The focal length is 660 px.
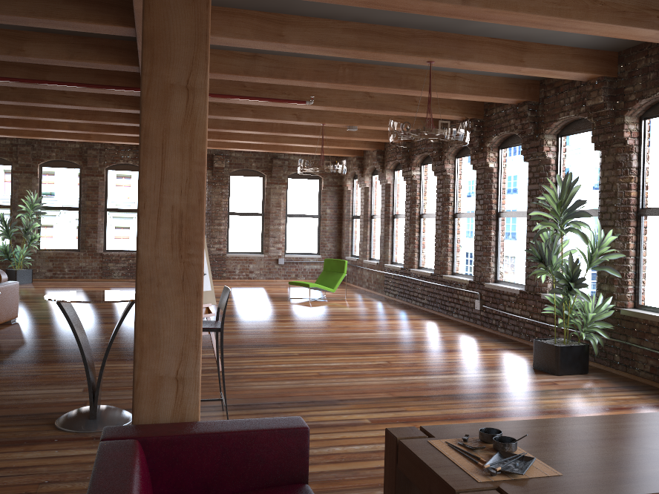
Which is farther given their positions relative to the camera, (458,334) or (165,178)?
(458,334)

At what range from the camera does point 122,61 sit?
699 centimetres

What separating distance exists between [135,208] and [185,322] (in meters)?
13.9

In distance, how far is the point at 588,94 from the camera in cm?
707

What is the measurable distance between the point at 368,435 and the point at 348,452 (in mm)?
374

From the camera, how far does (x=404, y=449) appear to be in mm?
2806

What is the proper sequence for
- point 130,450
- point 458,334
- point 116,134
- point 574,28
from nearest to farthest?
point 130,450 < point 574,28 < point 458,334 < point 116,134

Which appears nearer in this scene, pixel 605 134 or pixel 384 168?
pixel 605 134

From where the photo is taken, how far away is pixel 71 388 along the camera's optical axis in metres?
5.76

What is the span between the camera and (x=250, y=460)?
281 centimetres

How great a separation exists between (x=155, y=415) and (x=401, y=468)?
109 centimetres

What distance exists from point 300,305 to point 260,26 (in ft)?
22.3

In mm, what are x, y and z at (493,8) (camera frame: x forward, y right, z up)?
(4867, 1227, 1788)

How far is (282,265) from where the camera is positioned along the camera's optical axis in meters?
16.9

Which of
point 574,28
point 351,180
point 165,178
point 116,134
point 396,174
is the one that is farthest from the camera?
point 351,180

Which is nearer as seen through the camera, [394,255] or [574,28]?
[574,28]

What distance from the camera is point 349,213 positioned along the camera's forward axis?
16.8 metres

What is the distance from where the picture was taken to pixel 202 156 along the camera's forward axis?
2.93m

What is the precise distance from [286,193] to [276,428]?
14365mm

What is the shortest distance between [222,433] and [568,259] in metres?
5.52

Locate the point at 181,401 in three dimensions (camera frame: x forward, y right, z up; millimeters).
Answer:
(2949, -657, -687)

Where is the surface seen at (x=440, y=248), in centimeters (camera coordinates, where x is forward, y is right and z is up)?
(1122, 190, -2)

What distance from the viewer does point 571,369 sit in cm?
676
